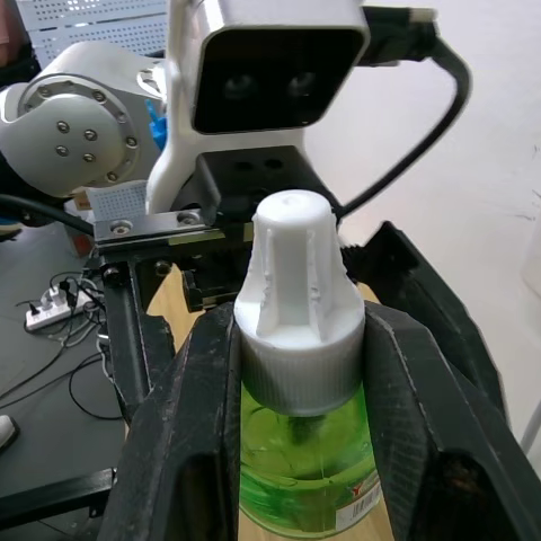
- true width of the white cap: 25 mm
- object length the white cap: 44 mm
